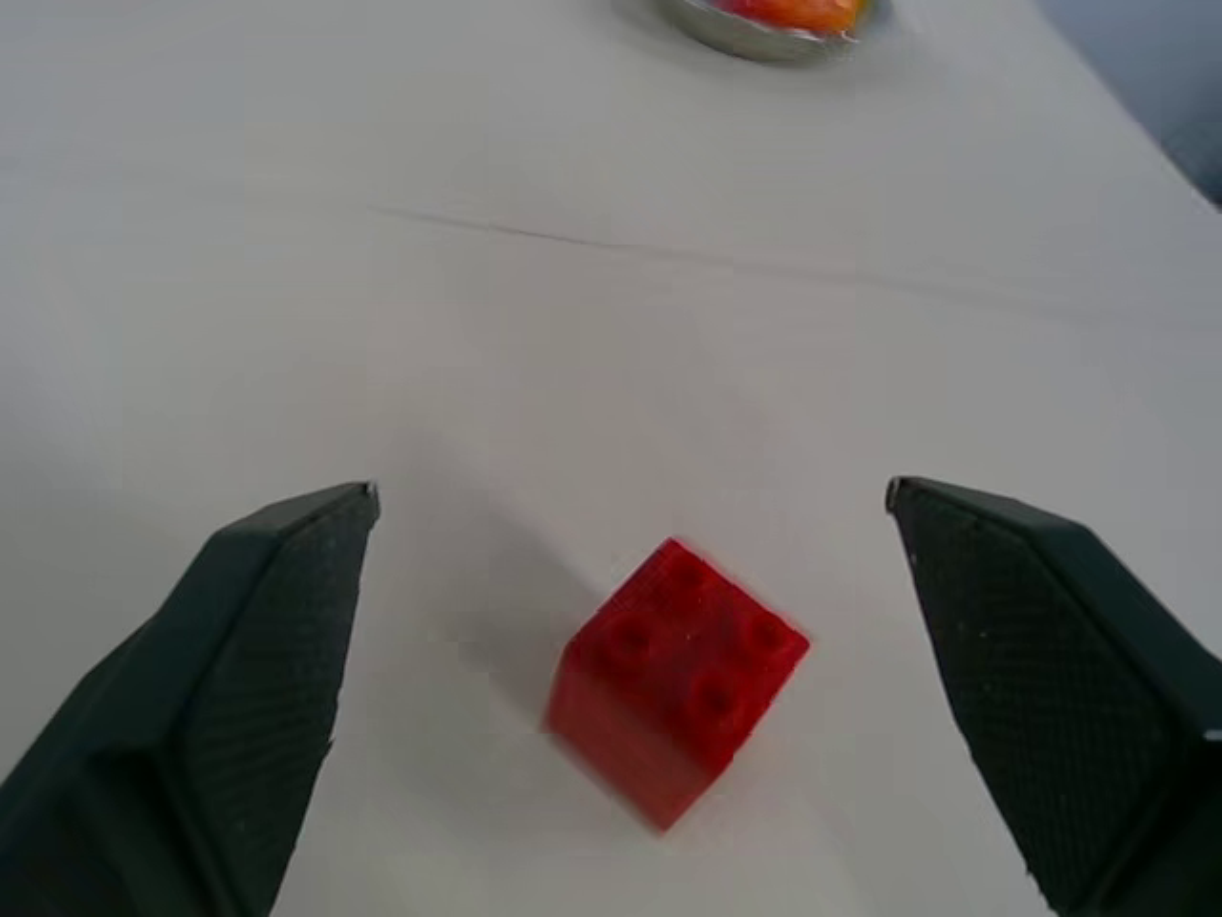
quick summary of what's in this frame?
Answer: A red studded toy block sits on a pale surface between two dark gripper fingers, with part of a metallic dish holding something orange-red at the top edge.
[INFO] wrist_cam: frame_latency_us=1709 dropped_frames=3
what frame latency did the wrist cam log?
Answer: 1709 us
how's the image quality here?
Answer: Soft and slightly blurry
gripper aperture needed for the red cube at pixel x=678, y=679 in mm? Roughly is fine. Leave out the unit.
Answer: 32
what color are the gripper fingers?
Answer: Black or very dark grey
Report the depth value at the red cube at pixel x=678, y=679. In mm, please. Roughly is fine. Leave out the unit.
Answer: 125
